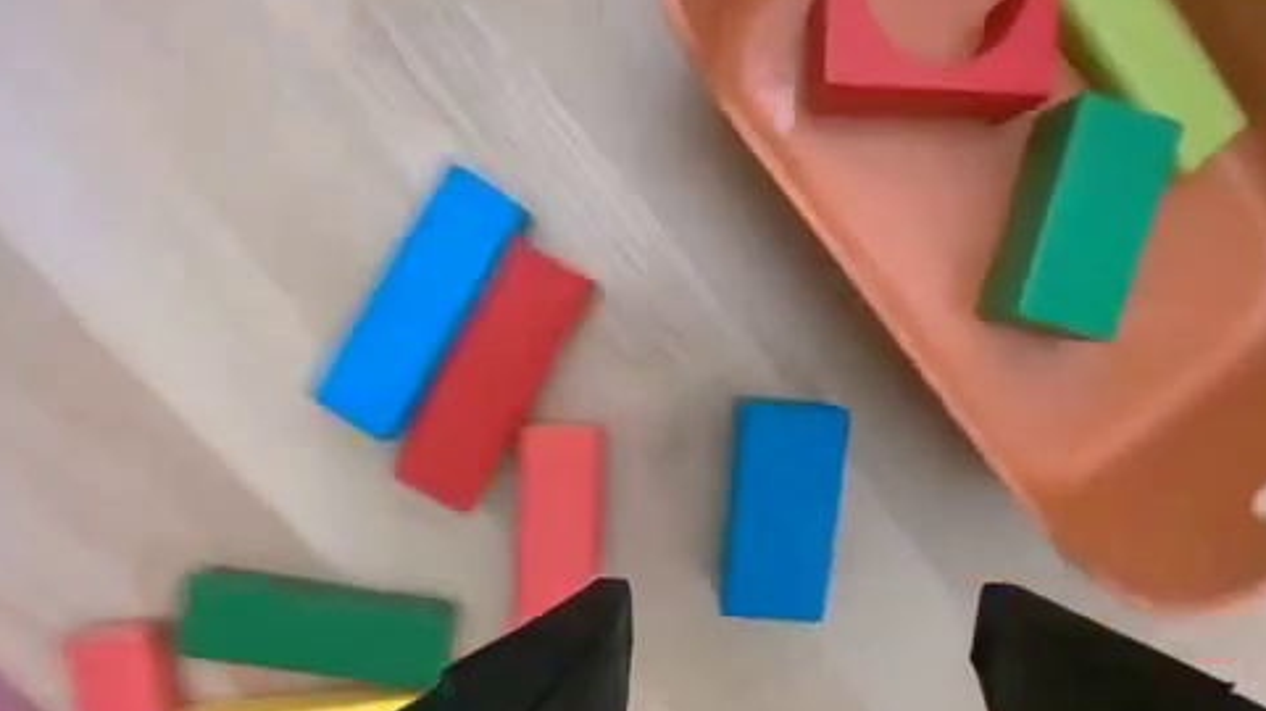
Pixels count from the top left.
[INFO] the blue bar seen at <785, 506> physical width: 0.03 m
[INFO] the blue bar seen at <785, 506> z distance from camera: 0.24 m
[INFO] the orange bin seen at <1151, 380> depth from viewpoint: 0.26 m
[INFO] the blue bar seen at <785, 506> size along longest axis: 0.06 m
